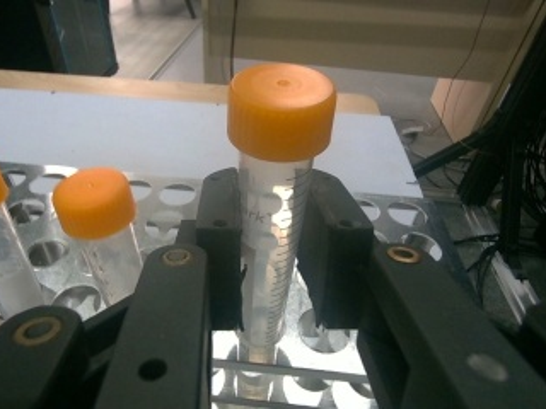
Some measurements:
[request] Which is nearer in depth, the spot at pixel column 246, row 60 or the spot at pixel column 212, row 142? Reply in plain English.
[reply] The spot at pixel column 212, row 142, it seems.
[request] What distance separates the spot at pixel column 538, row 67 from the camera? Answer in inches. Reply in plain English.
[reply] About 43.9 inches from the camera.
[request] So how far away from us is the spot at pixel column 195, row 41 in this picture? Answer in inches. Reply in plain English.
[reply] Around 107.4 inches.
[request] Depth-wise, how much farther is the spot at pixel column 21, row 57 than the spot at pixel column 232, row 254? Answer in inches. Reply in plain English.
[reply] 48.7 inches behind.
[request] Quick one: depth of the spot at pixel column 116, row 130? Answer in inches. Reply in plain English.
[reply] Somewhere near 14.6 inches.
